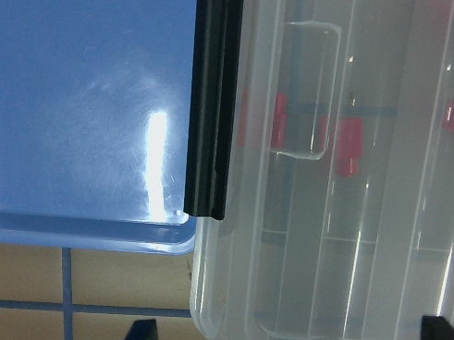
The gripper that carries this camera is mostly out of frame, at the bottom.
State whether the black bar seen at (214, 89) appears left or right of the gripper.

Easy: left.

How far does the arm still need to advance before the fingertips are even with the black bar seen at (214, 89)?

Something like 0.110 meters.

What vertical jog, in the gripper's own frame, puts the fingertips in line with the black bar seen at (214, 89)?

The gripper should go 0.096 meters up.

